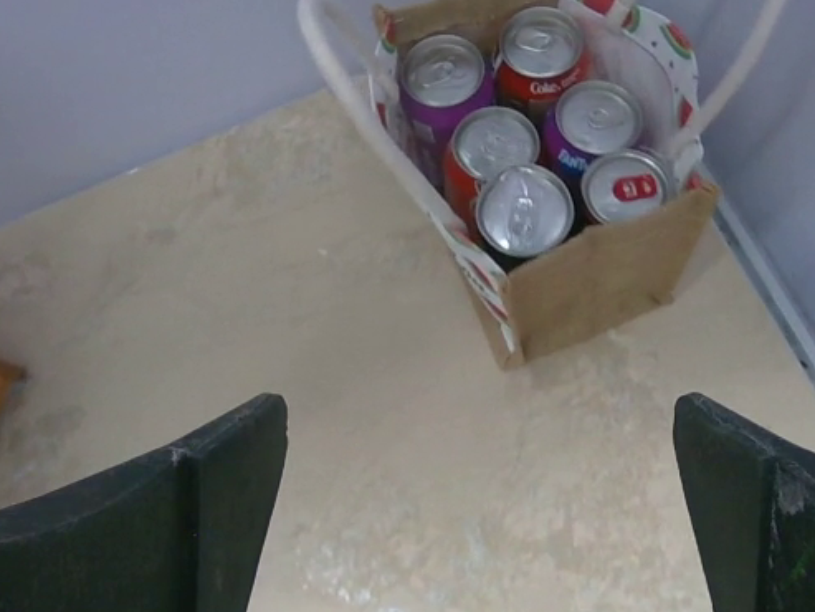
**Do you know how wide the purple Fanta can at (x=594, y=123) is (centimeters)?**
6.4 centimeters

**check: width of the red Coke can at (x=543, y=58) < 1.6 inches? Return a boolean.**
false

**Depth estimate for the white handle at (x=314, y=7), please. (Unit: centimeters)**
26.7 centimeters

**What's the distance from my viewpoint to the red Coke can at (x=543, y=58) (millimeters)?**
417 millimeters

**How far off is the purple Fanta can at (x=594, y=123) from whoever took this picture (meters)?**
0.402 meters

